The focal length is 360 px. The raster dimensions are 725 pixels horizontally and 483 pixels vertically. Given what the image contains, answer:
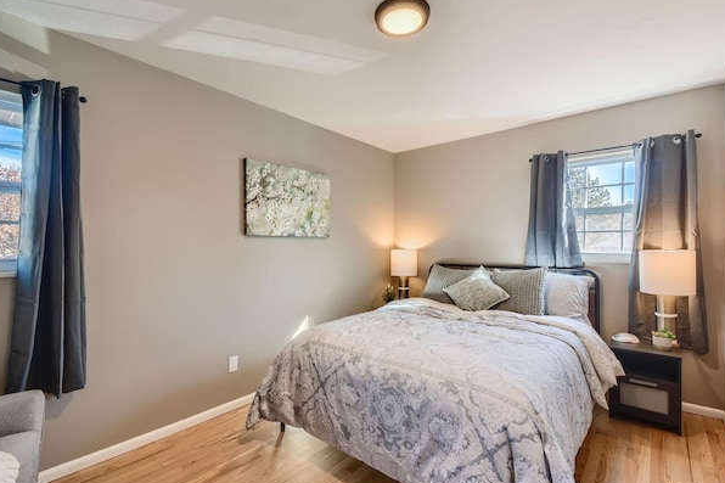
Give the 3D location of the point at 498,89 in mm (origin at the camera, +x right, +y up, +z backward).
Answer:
(1006, 1131, -2684)

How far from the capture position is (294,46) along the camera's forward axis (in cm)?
209

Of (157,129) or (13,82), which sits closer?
(13,82)

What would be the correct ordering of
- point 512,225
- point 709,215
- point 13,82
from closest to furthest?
1. point 13,82
2. point 709,215
3. point 512,225

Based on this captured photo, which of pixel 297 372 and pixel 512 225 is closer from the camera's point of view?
pixel 297 372

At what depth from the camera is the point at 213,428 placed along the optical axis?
8.07 ft

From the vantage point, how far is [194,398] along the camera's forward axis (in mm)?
2524

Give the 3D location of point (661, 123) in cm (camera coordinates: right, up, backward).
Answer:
(231, 91, -283)

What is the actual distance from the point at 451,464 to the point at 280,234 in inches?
85.1

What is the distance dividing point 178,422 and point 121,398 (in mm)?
450

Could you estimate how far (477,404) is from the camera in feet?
4.89

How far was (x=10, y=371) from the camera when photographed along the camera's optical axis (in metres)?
1.73

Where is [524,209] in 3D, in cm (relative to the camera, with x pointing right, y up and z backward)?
(157, 31, -349)

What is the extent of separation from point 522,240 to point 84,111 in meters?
3.57

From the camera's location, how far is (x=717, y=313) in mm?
2620

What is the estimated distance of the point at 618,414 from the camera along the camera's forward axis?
2.59m

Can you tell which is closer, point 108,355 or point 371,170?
point 108,355

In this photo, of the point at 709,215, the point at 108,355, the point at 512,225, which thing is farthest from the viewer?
the point at 512,225

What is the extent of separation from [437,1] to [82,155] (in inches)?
82.9

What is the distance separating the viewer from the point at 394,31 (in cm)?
189

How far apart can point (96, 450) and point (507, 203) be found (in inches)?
147

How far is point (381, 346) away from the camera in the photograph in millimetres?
1963

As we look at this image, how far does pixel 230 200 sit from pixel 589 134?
3.08 m
